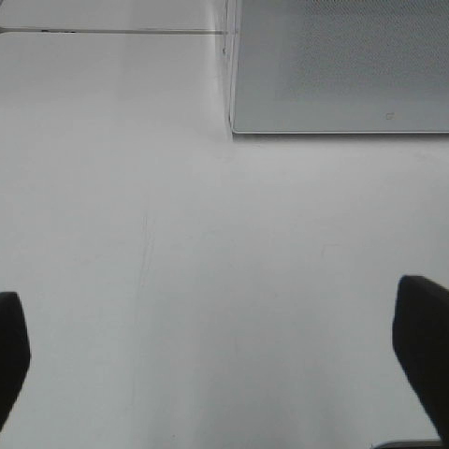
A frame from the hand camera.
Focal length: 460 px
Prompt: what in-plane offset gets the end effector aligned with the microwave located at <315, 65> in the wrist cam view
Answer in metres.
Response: right 0.107; up 0.038

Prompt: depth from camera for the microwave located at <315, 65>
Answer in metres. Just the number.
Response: 0.459

